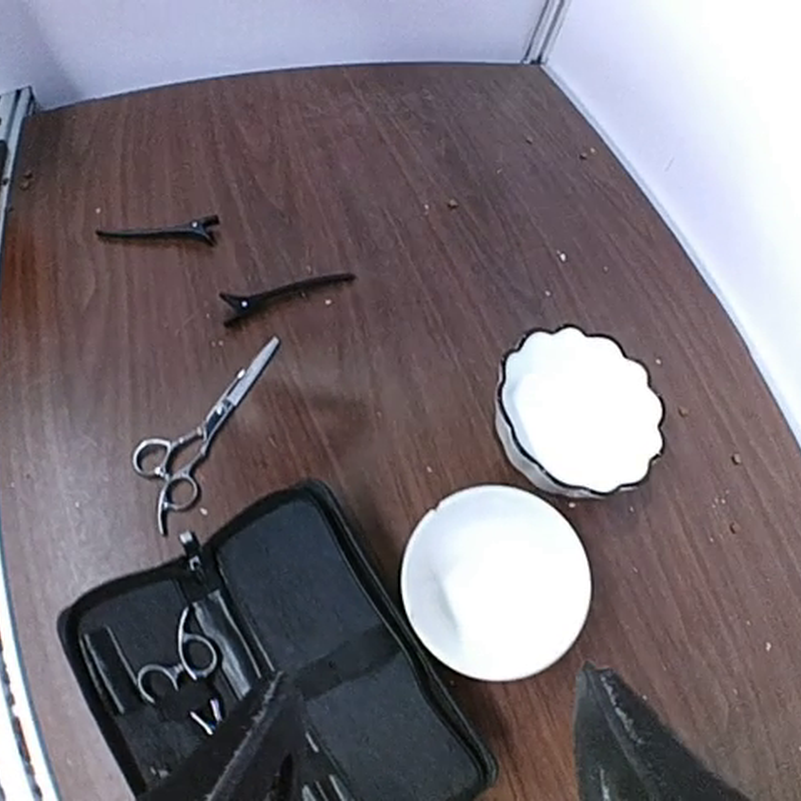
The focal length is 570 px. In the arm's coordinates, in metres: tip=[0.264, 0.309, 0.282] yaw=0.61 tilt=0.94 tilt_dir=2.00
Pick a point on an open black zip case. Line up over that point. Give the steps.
Open black zip case: pixel (307, 619)
Where the gripper would land: (339, 688)
Error right in the picture ~ -0.020 m
Error up in the picture ~ 0.041 m
Picture right, in the arm's axes = (cos(yaw), sin(yaw)) = (cos(0.61), sin(0.61)) = (0.820, 0.573)
Picture up, in the arm's axes = (-sin(yaw), cos(yaw)) = (-0.573, 0.820)
Move = error right * picture right + error up * picture up = -0.020 * (0.820, 0.573) + 0.041 * (-0.573, 0.820) = (-0.040, 0.022) m
New position = tip + move = (0.264, 0.309) + (-0.040, 0.022) = (0.224, 0.331) m
Distance to move = sqrt((-0.040)**2 + 0.022**2) = 0.046 m
Lined up already (within 0.02 m)? 0.046 >= 0.02, so no
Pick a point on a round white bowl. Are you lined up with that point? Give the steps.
Round white bowl: pixel (493, 578)
Where the gripper would land: (339, 688)
Error right in the picture ~ 0.083 m
Error up in the picture ~ 0.065 m
Picture right, in the arm's axes = (cos(yaw), sin(yaw)) = (cos(0.61), sin(0.61)) = (0.820, 0.573)
Picture up, in the arm's axes = (-sin(yaw), cos(yaw)) = (-0.573, 0.820)
Move = error right * picture right + error up * picture up = 0.083 * (0.820, 0.573) + 0.065 * (-0.573, 0.820) = (0.031, 0.101) m
New position = tip + move = (0.264, 0.309) + (0.031, 0.101) = (0.295, 0.410) m
Distance to move = sqrt(0.031**2 + 0.101**2) = 0.106 m
Lined up (within 0.02 m)? 0.106 >= 0.02, so no
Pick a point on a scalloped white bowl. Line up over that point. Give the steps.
Scalloped white bowl: pixel (581, 409)
Where the gripper would land: (339, 688)
Error right in the picture ~ 0.181 m
Error up in the picture ~ 0.209 m
Picture right, in the arm's axes = (cos(yaw), sin(yaw)) = (cos(0.61), sin(0.61)) = (0.820, 0.573)
Picture up, in the arm's axes = (-sin(yaw), cos(yaw)) = (-0.573, 0.820)
Move = error right * picture right + error up * picture up = 0.181 * (0.820, 0.573) + 0.209 * (-0.573, 0.820) = (0.029, 0.275) m
New position = tip + move = (0.264, 0.309) + (0.029, 0.275) = (0.293, 0.584) m
Distance to move = sqrt(0.029**2 + 0.275**2) = 0.277 m
Lined up already (within 0.02 m)? 0.277 >= 0.02, so no
